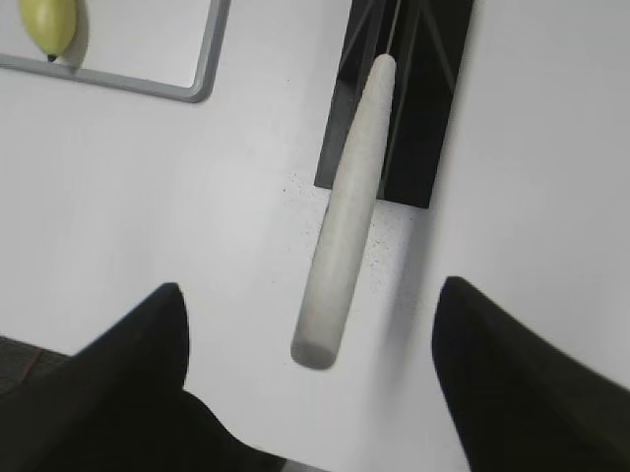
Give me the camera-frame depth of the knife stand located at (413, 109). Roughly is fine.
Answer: approx. 13 inches
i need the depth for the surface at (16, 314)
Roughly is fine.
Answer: approx. 14 inches
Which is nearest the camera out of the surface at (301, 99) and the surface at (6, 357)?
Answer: the surface at (301, 99)
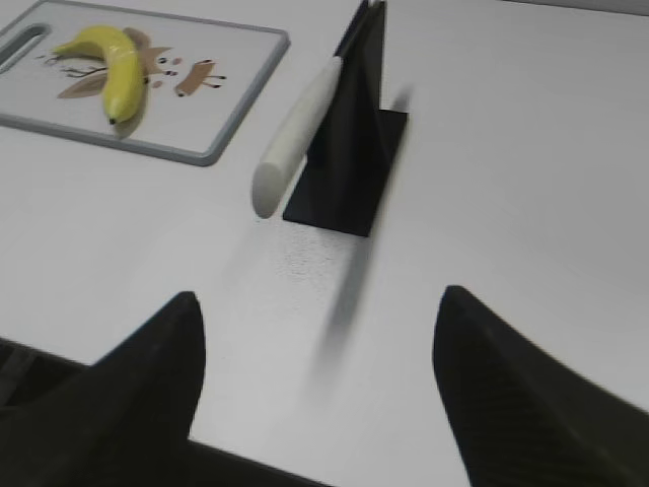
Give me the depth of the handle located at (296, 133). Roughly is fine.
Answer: approx. 11 inches
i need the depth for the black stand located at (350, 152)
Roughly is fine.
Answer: approx. 16 inches
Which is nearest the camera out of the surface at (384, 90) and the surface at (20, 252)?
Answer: the surface at (20, 252)
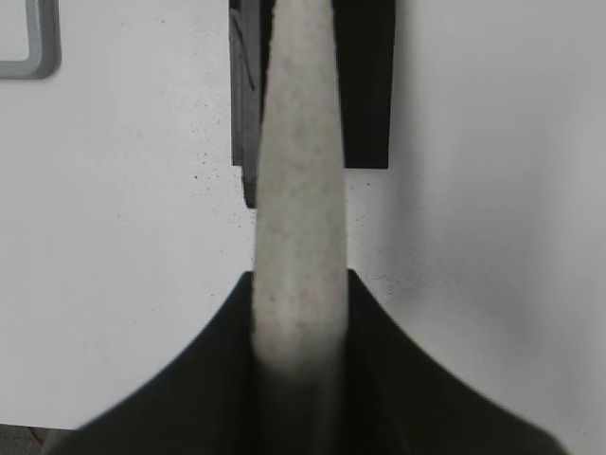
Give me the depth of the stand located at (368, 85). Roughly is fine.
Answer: approx. 9 inches
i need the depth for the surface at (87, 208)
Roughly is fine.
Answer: approx. 10 inches
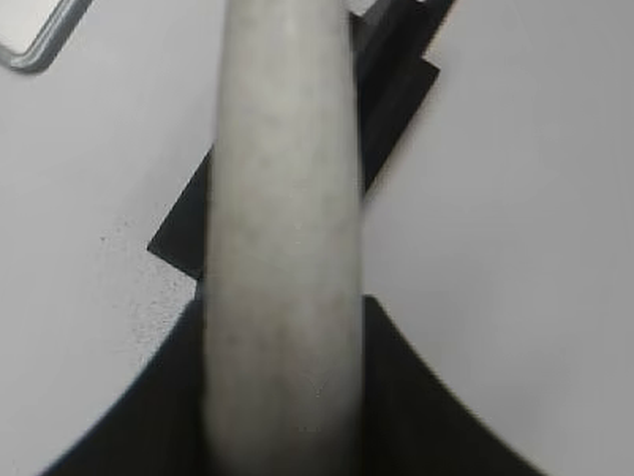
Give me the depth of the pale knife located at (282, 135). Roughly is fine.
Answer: approx. 4 inches
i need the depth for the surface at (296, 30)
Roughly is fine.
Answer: approx. 4 inches
